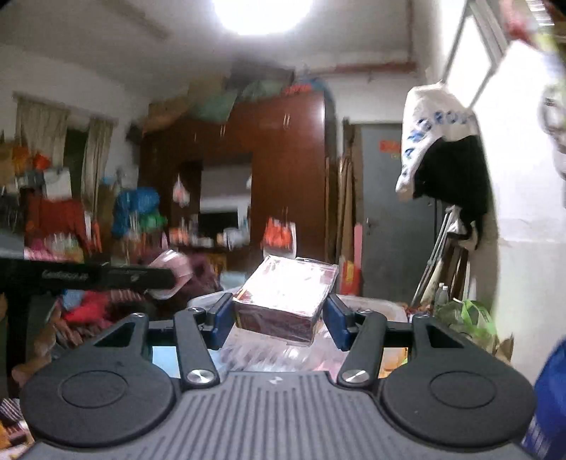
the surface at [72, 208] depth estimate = 249 centimeters.
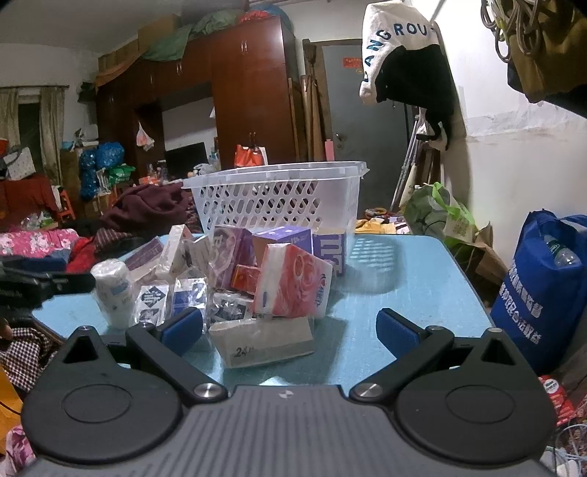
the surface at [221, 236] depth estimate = 29 centimeters.
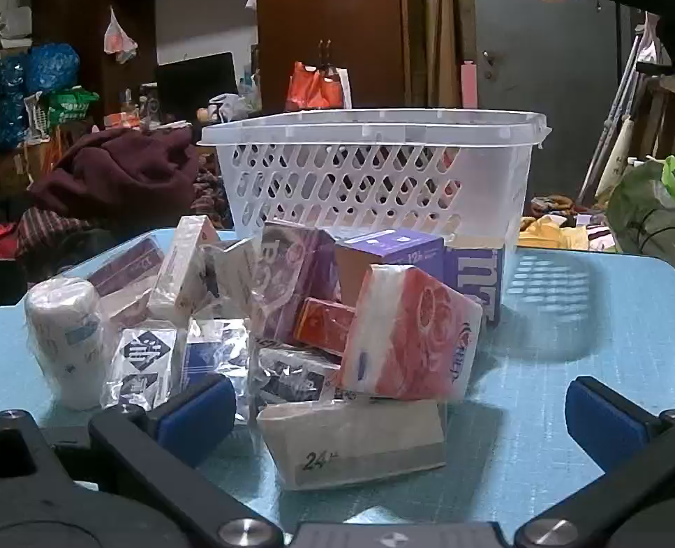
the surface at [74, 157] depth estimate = 121 centimeters.
